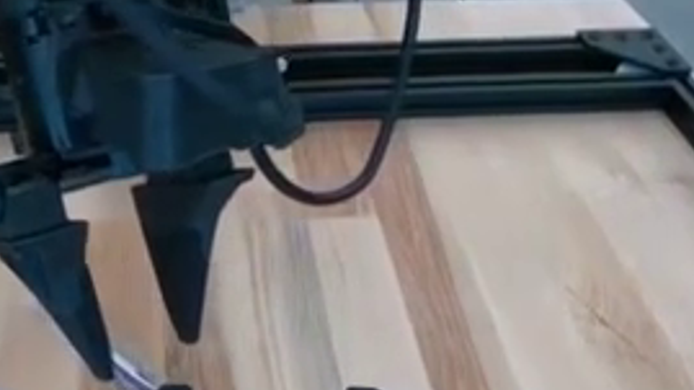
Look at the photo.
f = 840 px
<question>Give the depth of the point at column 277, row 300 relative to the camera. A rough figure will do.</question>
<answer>0.46 m</answer>
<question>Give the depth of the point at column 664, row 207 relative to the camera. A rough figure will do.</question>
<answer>0.56 m</answer>
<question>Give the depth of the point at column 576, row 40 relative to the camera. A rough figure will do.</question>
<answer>0.68 m</answer>
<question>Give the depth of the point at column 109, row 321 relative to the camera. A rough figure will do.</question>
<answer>0.43 m</answer>
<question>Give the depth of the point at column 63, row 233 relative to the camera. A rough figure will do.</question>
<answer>0.29 m</answer>
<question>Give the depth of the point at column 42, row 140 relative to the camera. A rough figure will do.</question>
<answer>0.30 m</answer>
